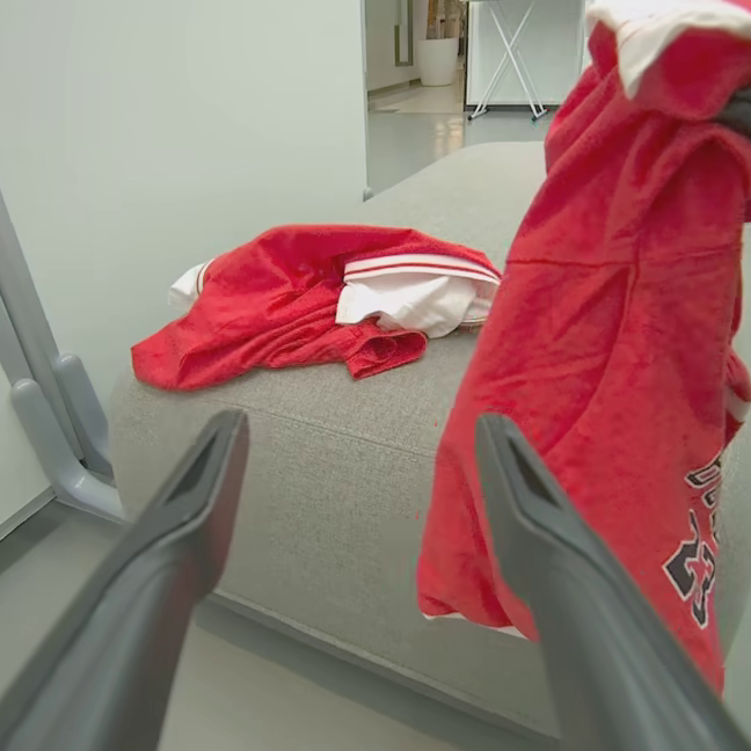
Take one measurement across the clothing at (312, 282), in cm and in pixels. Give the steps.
Real size ≈ 11.5 cm
Edge pixels: (309, 225), (318, 363)
Size in the image = sqrt((318 - 309)^2 + (363 - 225)^2) = 138 px
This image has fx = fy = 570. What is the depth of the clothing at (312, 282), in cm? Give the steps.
Depth = focal length * real size / size in the image = 570 * 11.5 / 138 = 47.5 cm
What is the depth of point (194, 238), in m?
0.915
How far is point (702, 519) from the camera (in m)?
0.190
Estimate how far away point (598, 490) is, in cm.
18.7
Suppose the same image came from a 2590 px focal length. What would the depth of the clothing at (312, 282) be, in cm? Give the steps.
Depth = focal length * real size / size in the image = 2590 * 11.5 / 138 = 215.8 cm
